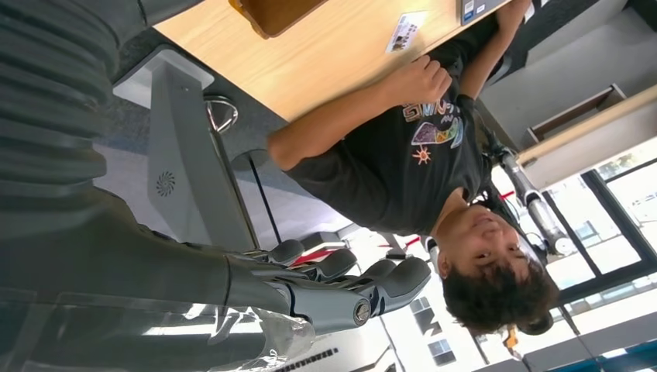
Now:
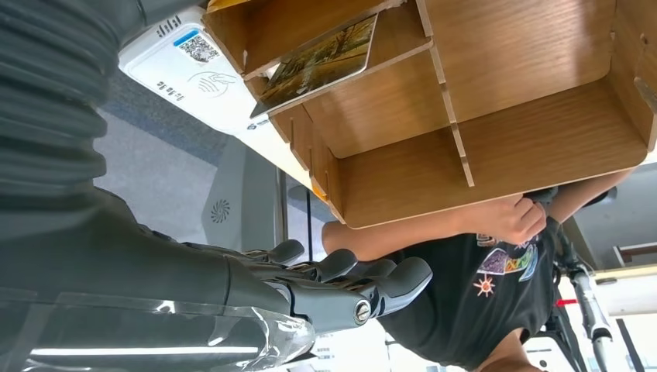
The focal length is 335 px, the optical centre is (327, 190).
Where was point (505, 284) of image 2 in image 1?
[439, 143]
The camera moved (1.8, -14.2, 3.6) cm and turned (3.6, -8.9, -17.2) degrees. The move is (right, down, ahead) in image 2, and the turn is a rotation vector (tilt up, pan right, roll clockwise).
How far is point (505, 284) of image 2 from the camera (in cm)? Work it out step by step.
Same point in image 1: (439, 143)
Lens distortion: small
Corrected for the turn = (439, 143) rotated by (-3.6, 8.9, 17.2) degrees = (506, 207)
Disparity in y = 207 - 284 = -77 px
Pixels from centre = 207 - 190 = 17 px
Depth = (focal length · move down - pixels from centre · move ahead) / disparity = (335 · (-14.2) - 17 · 3.6) / (-77) = (-4757 - 61.2) / (-77) = -4818.2 / (-77) = 62.6 cm
